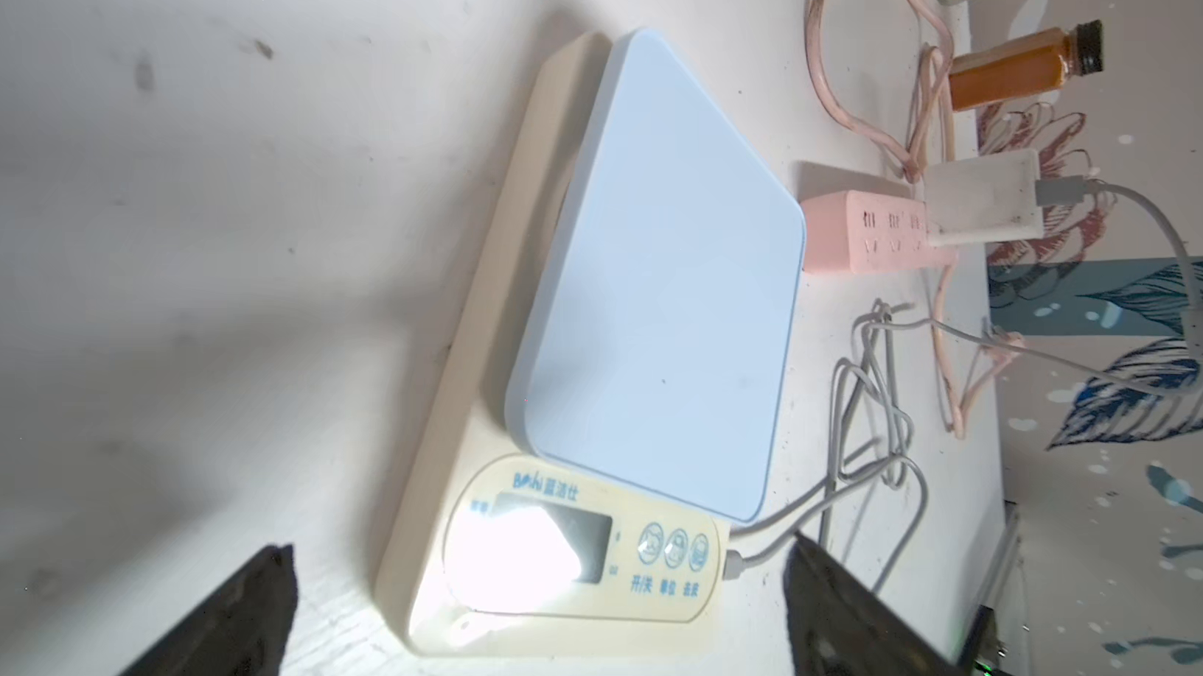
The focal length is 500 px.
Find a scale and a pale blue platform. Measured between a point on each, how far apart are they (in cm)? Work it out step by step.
Scale: pixel (560, 553), depth ≈ 14.0 cm
Pale blue platform: pixel (649, 369), depth ≈ 14.6 cm
Gap in the image plane ≈ 5.5 cm
Depth gap = 14.6 − 14.0 = 0.6 cm
Total distance = √(gap in the image plane² + depth gap²) = √(5.5² + 0.6²) = 5.5 cm
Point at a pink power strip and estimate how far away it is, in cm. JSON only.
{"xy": [865, 227], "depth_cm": 28.1}
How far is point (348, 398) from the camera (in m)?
0.13
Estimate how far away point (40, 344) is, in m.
0.09
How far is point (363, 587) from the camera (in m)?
0.13
